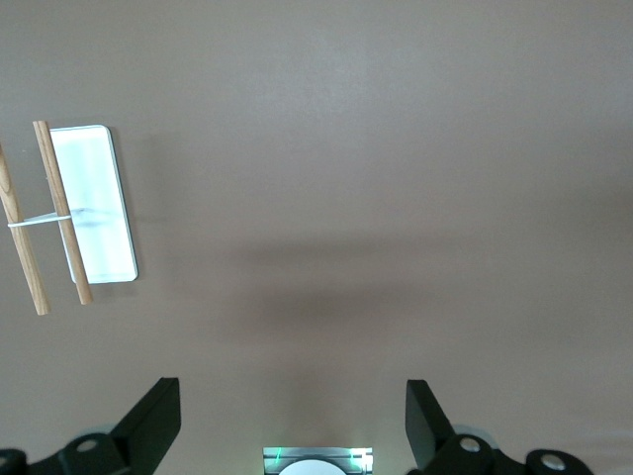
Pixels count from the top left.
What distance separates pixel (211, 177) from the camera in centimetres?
57.9 cm
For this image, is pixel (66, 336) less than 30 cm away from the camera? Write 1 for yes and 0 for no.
0
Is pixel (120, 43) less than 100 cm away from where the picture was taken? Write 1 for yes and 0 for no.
1
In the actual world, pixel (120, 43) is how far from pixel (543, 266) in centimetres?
70.9 cm
